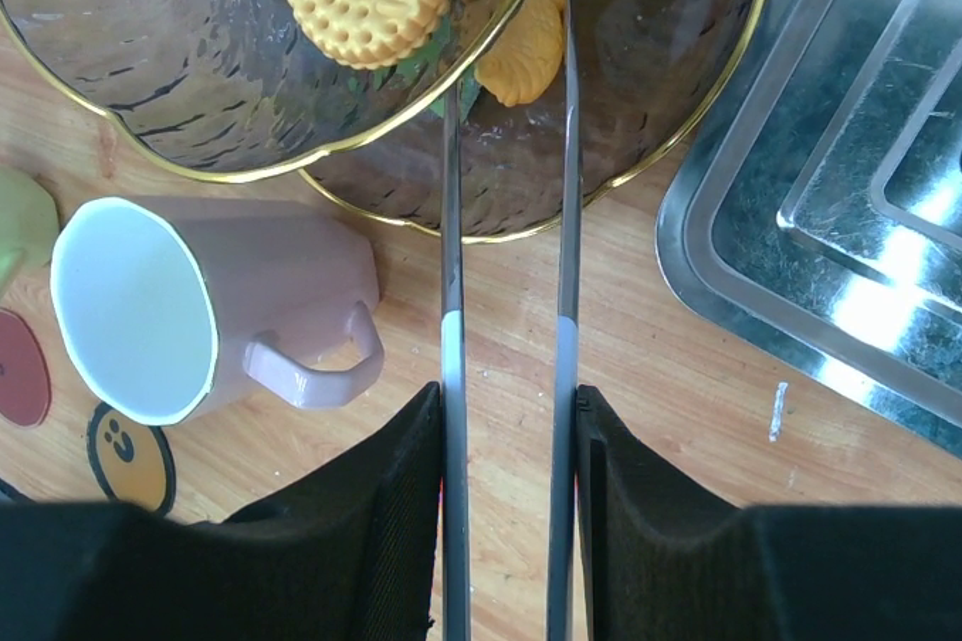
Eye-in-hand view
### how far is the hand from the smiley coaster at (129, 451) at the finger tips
379 millimetres

